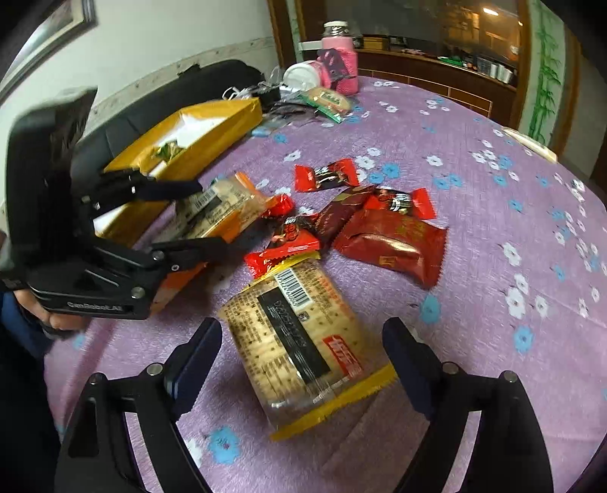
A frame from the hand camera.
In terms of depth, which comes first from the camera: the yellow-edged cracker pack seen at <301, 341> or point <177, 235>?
The yellow-edged cracker pack seen at <301, 341>.
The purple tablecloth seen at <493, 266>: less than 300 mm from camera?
Yes.
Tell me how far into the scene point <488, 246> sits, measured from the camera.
158 mm.
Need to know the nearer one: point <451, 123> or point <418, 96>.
Point <451, 123>.
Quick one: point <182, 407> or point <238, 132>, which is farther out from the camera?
Point <238, 132>.
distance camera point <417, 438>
84 mm.
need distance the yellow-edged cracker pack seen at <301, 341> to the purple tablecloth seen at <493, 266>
165 mm.
